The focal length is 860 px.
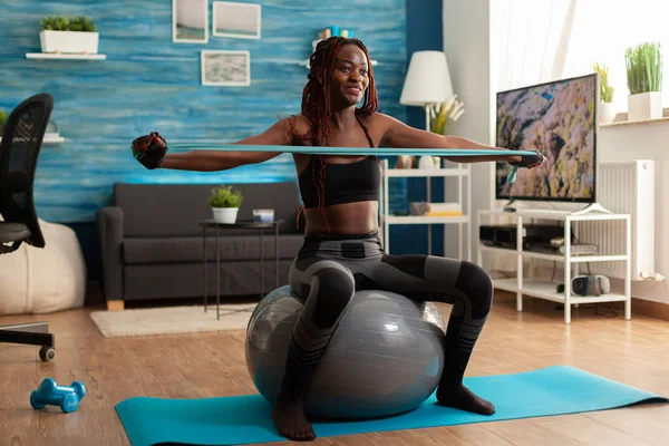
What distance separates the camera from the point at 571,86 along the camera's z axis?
465 cm

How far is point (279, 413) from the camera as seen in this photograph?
247 cm

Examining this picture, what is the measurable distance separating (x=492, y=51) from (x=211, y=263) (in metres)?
2.35

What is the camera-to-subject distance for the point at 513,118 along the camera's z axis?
17.0 feet

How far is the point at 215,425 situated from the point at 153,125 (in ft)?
12.5

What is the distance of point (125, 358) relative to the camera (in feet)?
12.1

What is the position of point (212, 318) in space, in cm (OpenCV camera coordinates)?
(-68, 53, 477)

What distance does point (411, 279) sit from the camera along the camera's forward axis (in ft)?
8.50

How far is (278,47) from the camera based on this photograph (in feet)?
20.5

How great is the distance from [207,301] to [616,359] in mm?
2817

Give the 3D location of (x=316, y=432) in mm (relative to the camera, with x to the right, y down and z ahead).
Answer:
(-53, 602, 2465)

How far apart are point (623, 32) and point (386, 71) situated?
200cm

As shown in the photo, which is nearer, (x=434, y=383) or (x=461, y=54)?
(x=434, y=383)

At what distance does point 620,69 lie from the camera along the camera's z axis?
16.6ft

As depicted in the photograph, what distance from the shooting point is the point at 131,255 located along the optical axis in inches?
205

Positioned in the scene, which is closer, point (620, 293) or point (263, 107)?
point (620, 293)

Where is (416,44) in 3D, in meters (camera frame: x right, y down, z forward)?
(0.63, -1.37, 6.54)

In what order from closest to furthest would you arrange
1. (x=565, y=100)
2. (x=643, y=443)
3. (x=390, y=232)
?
(x=643, y=443), (x=565, y=100), (x=390, y=232)

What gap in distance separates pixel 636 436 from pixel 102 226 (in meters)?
3.67

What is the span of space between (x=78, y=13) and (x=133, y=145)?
410 centimetres

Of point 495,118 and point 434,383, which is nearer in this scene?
point 434,383

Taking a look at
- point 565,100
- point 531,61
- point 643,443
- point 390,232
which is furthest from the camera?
point 390,232

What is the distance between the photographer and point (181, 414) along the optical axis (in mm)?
2674
